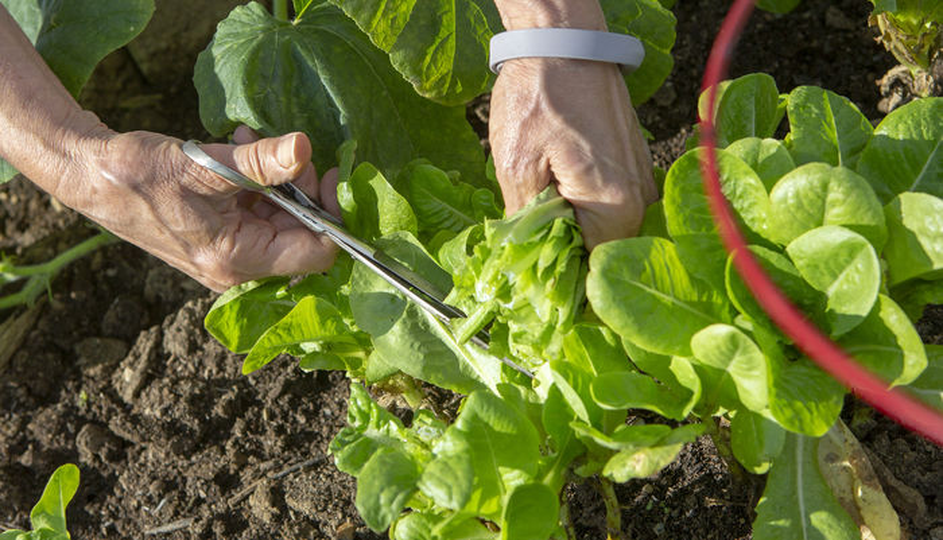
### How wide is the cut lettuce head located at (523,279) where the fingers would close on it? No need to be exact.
7 cm

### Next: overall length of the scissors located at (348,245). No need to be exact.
19 cm

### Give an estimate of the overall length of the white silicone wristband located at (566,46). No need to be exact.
7 cm

